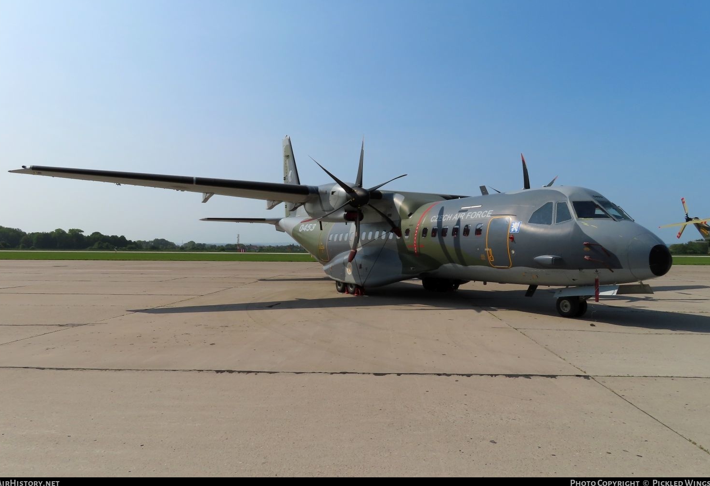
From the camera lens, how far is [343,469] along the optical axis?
298 centimetres

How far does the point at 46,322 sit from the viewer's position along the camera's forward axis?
29.4 ft

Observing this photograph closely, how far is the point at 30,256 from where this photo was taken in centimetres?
4757

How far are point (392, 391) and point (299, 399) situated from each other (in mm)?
1015

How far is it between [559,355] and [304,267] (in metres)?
27.0

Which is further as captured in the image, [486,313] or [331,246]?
[331,246]

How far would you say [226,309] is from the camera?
10949 mm

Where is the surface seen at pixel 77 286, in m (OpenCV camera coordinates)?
(-10.85, 1.71, 16.80)

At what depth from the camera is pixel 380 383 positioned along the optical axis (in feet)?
16.4

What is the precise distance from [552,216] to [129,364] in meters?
8.70

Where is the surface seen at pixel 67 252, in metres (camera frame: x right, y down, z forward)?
(-43.66, 1.46, 65.18)

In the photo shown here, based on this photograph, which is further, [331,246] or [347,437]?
[331,246]

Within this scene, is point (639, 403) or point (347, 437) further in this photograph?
point (639, 403)

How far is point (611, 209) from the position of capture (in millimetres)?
9298

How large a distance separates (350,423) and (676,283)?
20.6 metres

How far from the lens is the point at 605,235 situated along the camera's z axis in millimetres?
8719

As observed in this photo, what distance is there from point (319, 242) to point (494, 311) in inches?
349

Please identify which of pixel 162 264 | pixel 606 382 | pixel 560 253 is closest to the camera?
pixel 606 382

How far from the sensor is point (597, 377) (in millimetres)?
5252

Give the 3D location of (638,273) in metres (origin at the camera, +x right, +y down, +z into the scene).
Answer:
(5.48, 0.59, 8.34)

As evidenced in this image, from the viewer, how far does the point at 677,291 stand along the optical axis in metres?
15.4

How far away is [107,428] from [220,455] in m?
1.24

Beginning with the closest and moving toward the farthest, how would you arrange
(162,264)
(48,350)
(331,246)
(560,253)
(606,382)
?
(606,382), (48,350), (560,253), (331,246), (162,264)
